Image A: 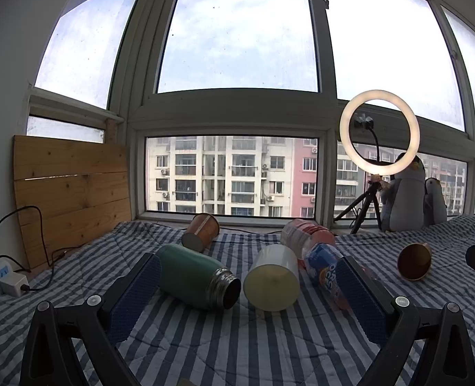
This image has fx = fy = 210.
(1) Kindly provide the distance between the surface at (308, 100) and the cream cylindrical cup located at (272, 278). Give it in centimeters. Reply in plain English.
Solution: The distance separating the surface at (308, 100) and the cream cylindrical cup located at (272, 278) is roughly 60.0 centimetres.
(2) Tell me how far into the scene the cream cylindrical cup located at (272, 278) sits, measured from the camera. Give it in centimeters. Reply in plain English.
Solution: In this image, the depth of the cream cylindrical cup located at (272, 278) is roughly 26.0 centimetres.
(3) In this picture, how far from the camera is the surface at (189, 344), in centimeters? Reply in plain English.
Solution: The scene depth at the surface at (189, 344) is 19.2 centimetres.
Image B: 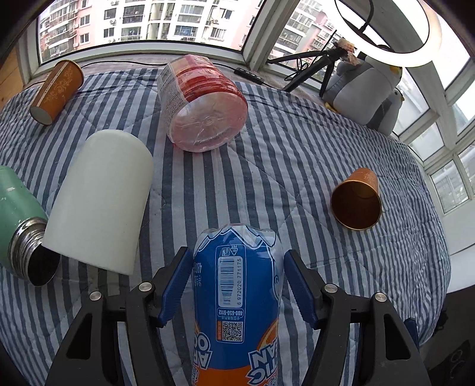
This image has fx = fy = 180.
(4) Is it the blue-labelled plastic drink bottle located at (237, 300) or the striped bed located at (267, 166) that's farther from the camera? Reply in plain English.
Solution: From the camera's viewpoint, the farther of the blue-labelled plastic drink bottle located at (237, 300) and the striped bed located at (267, 166) is the striped bed.
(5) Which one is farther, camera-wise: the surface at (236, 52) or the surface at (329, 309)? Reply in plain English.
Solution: Between the surface at (236, 52) and the surface at (329, 309), the object deeper in the scene is the surface at (236, 52).
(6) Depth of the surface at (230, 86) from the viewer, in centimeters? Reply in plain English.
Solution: The distance between the lens and the surface at (230, 86) is 14.6 centimetres.
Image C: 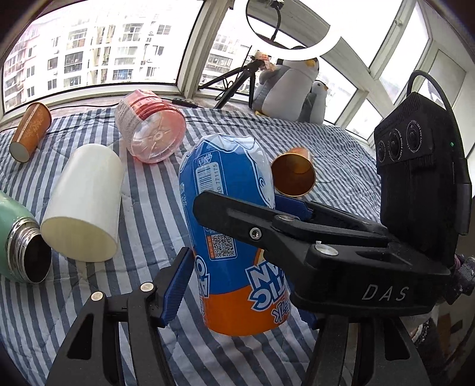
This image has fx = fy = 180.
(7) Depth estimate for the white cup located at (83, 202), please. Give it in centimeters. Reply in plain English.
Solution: In this image, the depth of the white cup located at (83, 202) is roughly 9.7 centimetres.
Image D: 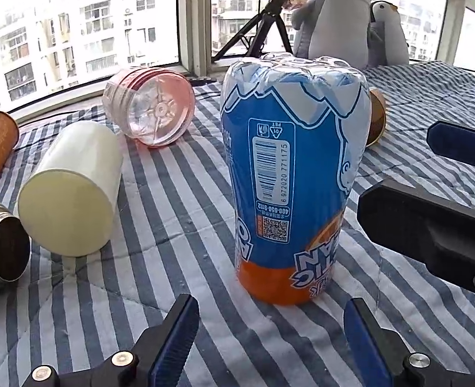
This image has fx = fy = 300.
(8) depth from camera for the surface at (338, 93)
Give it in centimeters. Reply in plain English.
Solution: The surface at (338, 93) is at a depth of 10.1 centimetres.
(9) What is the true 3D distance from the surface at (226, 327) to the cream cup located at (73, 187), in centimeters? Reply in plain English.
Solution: The distance of the surface at (226, 327) from the cream cup located at (73, 187) is about 13.0 centimetres.
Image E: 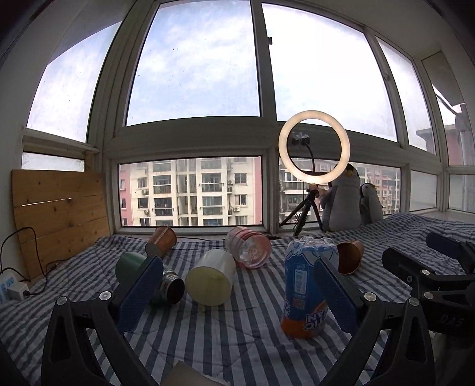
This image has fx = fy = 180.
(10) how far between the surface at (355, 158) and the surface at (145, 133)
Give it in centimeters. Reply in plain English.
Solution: Taking depth into account, the surface at (355, 158) and the surface at (145, 133) are 95.7 centimetres apart.
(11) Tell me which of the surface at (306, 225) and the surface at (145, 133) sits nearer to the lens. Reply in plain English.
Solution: Comparing the surface at (306, 225) and the surface at (145, 133), the smaller distance from the camera belongs to the surface at (145, 133).
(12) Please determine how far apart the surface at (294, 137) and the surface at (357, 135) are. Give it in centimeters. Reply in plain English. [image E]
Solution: The vector from the surface at (294, 137) to the surface at (357, 135) has a length of 39.2 centimetres.
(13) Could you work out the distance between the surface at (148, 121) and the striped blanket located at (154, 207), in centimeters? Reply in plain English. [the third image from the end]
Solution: The striped blanket located at (154, 207) lies at a distance from the surface at (148, 121) of about 10.4 centimetres.
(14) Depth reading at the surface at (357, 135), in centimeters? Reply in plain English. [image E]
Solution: Looking through the camera, the surface at (357, 135) is about 72.3 centimetres away.
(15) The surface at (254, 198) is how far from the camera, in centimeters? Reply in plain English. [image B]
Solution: The surface at (254, 198) appears at a camera distance of 20.3 centimetres.
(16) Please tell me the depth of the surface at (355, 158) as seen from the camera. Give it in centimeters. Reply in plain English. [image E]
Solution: Judging by eye, the surface at (355, 158) is 73.8 centimetres from the camera.
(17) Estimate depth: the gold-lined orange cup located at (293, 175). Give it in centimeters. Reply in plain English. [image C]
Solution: The gold-lined orange cup located at (293, 175) lies at roughly 31.1 centimetres from the camera.
